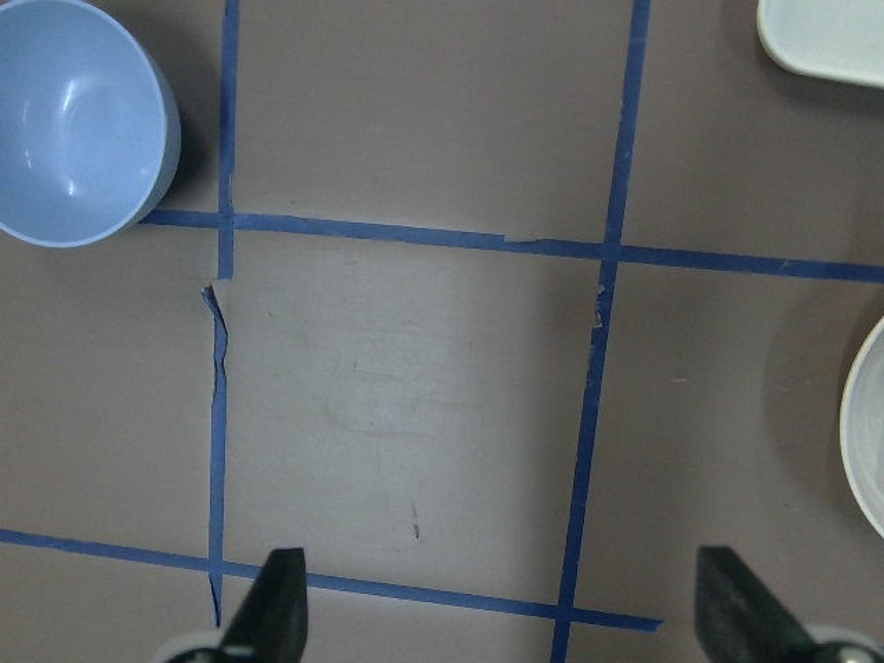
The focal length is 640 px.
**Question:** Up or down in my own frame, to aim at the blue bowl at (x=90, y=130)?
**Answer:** Should be up.

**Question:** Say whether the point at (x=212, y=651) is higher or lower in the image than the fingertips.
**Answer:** The point at (x=212, y=651) is lower in the image.

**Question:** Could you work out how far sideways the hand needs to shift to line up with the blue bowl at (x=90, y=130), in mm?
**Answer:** 236 mm left or so.

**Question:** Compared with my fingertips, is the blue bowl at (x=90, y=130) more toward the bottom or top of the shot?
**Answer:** The blue bowl at (x=90, y=130) is closer to the top edge than the fingertips.

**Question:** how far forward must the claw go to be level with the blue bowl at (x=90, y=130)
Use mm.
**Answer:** Roughly 256 mm.

